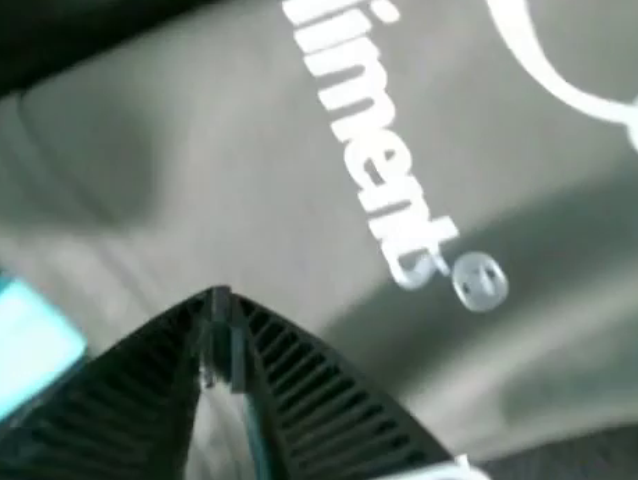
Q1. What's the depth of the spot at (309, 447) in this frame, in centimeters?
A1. about 8.6 cm

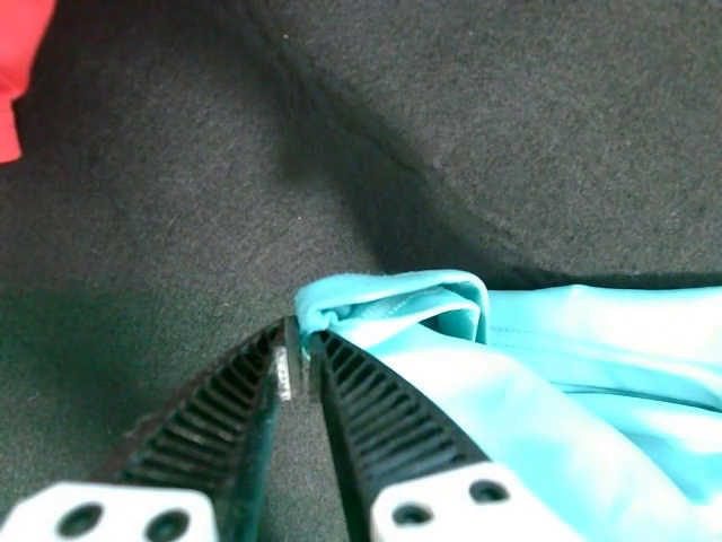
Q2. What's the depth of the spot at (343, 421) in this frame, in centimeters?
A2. about 9.4 cm

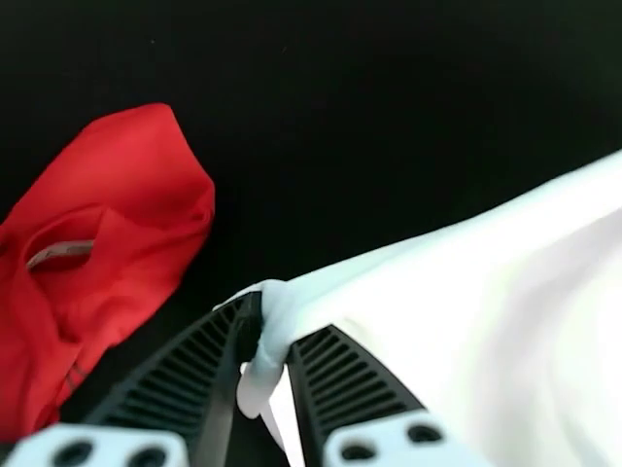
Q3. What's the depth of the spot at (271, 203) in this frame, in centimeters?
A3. about 26.8 cm

